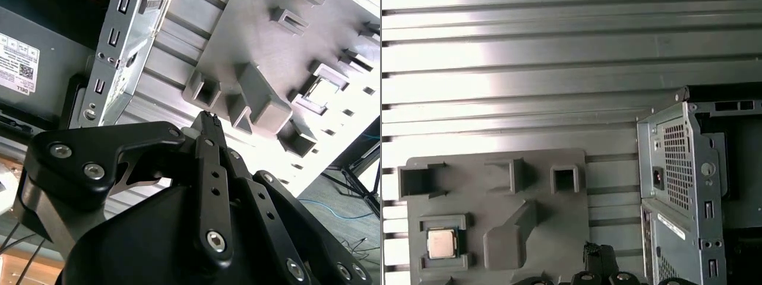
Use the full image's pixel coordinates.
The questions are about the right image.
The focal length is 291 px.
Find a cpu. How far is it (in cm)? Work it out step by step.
Position in the image: (441, 242)
Opposite edges: (441, 228), (441, 258)
Size in pixels = 258 − 228 = 30 px
True size ≈ 3.4 cm
Depth = focal length × true size ÷ size in pixels = 291 × 3.4 ÷ 30 = 33.0 cm
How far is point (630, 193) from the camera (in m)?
0.362
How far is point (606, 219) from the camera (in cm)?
36.0
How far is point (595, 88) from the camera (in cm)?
36.5
